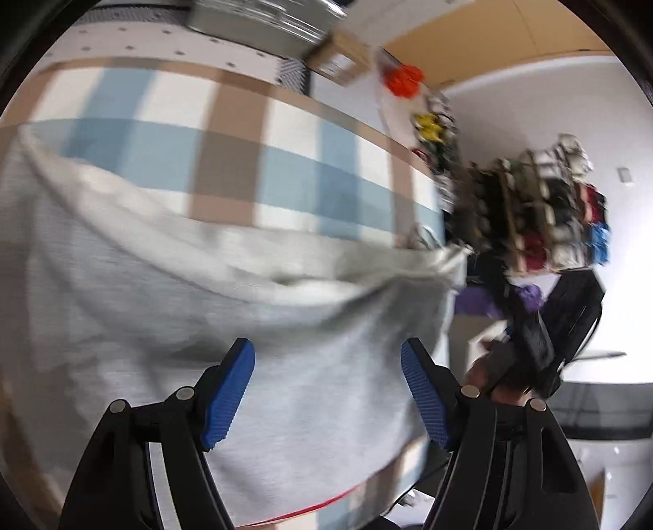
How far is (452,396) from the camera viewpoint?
0.226 feet

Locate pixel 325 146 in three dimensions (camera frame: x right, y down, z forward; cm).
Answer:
(-0.1, -10.0, 19.8)

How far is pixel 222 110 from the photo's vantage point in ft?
0.470

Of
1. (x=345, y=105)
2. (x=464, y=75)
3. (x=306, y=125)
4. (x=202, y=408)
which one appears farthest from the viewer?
(x=464, y=75)

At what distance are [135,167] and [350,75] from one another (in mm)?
1129

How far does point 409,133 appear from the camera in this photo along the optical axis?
4.030 feet

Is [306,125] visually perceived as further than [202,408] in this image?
Yes

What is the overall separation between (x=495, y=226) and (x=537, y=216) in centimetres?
26.6

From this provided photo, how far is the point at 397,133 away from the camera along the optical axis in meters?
1.159

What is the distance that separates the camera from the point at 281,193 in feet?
0.560

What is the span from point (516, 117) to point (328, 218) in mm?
1808

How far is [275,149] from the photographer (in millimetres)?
169

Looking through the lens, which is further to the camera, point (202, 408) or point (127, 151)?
point (127, 151)

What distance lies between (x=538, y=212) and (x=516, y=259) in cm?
27.7

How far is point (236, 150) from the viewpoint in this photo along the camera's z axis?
0.495 feet

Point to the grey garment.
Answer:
(183, 293)

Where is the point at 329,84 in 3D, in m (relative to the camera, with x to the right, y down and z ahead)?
(0.010, -0.799, 0.919)

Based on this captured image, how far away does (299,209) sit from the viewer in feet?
0.584
